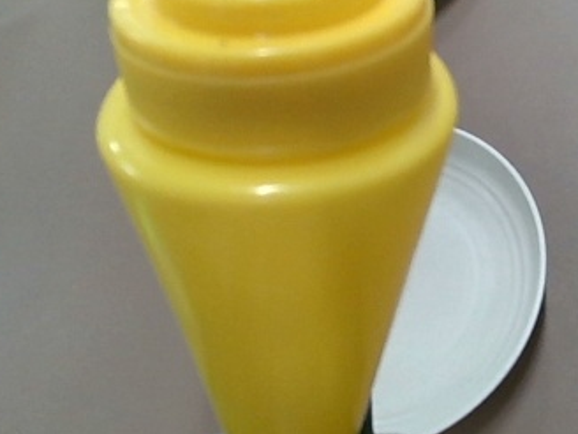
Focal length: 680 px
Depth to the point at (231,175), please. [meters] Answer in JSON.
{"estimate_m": 0.080}

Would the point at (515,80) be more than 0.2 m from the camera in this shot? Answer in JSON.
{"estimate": true}

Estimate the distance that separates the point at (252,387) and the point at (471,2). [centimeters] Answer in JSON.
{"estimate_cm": 44.2}

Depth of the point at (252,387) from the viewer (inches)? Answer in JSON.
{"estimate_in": 3.7}

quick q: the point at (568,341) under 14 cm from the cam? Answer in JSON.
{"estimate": false}

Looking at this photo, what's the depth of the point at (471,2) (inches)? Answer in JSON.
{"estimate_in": 18.7}

